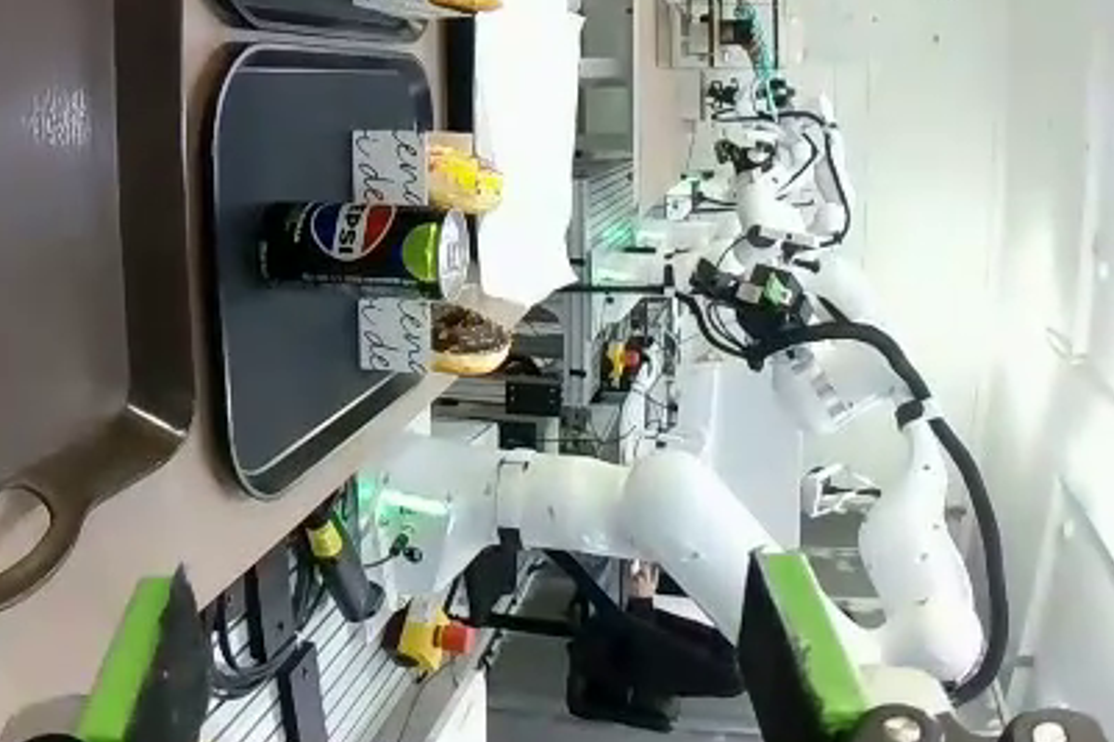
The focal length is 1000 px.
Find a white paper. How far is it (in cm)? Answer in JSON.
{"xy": [393, 326], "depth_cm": 70.4}
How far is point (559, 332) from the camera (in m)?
2.864
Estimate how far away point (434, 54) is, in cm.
84.1
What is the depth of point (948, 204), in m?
4.618
